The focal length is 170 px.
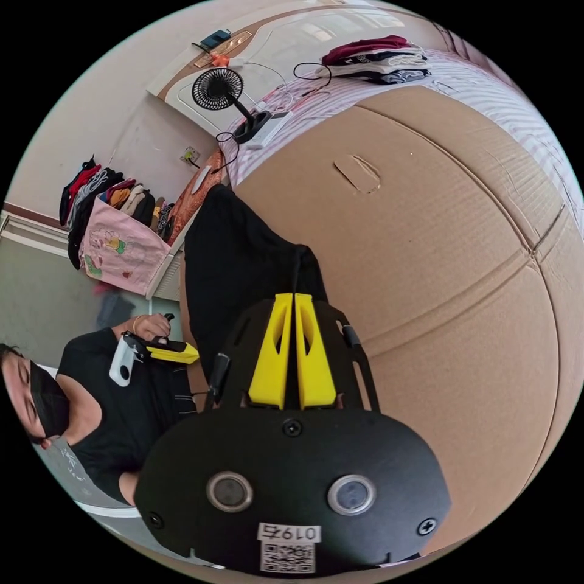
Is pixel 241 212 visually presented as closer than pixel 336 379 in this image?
No

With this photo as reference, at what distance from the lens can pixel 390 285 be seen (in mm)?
214

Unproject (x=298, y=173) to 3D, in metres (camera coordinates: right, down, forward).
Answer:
(0.012, -0.290, 0.351)

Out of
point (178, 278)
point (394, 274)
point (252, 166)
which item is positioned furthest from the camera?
point (178, 278)

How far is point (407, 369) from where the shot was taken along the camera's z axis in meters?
0.18

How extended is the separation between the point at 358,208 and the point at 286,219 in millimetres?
149

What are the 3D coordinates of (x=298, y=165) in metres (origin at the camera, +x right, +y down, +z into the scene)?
(0.012, -0.322, 0.357)

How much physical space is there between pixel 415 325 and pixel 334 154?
38.5 cm

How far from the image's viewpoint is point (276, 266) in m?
0.30

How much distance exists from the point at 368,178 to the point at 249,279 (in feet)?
0.98

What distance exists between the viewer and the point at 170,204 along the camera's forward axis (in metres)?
1.14

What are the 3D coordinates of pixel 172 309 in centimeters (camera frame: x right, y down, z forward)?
(-133.0, 16.8, 157.9)

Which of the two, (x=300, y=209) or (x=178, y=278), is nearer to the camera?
(x=300, y=209)

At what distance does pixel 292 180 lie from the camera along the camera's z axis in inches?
13.95

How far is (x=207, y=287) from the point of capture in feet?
1.33

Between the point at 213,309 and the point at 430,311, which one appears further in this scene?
the point at 213,309

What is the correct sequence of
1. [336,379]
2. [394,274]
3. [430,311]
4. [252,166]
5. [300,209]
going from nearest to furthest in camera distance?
[336,379] < [430,311] < [394,274] < [300,209] < [252,166]

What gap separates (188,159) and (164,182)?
29.3 centimetres

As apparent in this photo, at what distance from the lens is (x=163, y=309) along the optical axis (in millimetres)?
1496

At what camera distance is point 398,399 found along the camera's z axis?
177mm

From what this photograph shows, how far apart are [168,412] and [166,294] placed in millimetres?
1345

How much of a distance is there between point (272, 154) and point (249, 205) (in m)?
0.21

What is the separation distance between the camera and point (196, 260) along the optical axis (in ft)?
1.55
